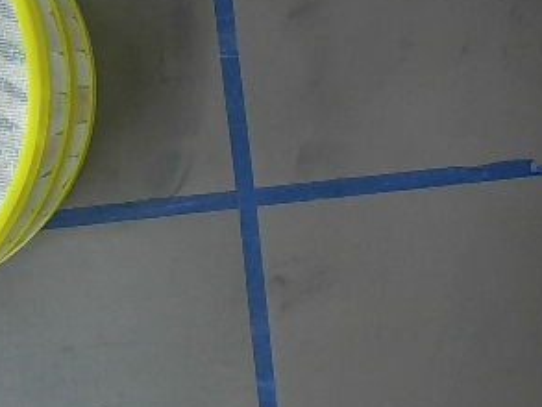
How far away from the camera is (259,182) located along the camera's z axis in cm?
46.2

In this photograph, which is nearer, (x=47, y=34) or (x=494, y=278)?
(x=47, y=34)

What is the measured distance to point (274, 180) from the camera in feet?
1.51

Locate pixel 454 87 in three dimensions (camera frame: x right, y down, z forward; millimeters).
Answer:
(98, -62, 456)

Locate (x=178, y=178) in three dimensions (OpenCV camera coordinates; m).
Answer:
(-0.050, -0.014, 0.461)

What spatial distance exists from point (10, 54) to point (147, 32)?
101 millimetres

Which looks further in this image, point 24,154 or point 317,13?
point 317,13

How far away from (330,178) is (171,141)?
88 mm

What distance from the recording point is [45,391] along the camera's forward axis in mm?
475

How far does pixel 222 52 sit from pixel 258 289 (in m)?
0.13

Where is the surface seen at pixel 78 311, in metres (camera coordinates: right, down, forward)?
(-0.105, 0.059, 0.470)

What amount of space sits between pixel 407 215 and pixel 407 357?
0.08 m

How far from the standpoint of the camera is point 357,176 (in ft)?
1.51

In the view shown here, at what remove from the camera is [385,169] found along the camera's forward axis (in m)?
0.46

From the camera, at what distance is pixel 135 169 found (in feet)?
1.51

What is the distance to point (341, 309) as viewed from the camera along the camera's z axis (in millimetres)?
471

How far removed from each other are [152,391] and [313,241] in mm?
122

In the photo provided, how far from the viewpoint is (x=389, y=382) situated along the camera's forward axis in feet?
1.56

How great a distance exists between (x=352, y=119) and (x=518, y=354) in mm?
158

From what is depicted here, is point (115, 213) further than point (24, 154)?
Yes

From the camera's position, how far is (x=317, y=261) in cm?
46.8
